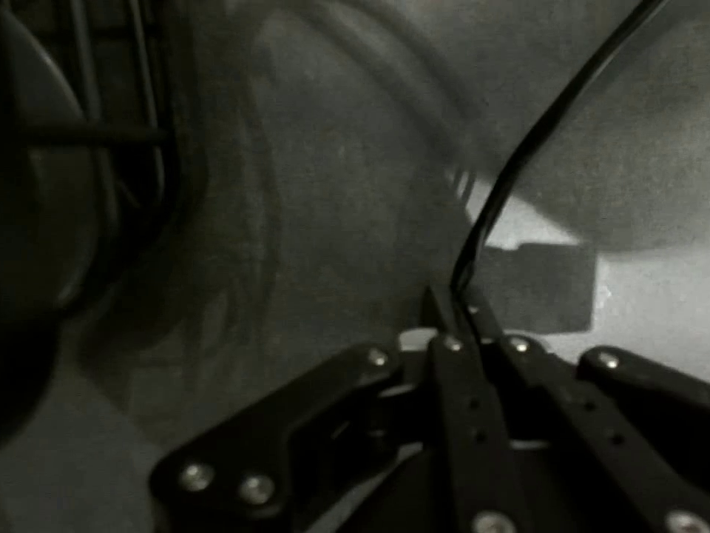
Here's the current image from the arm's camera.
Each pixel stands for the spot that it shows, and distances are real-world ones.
the spot at (x=353, y=101) distance from the spot at (x=416, y=277): 0.062 meters
the spot at (x=648, y=452) distance to camera: 0.085 meters
the spot at (x=353, y=101) distance to camera: 0.173 meters
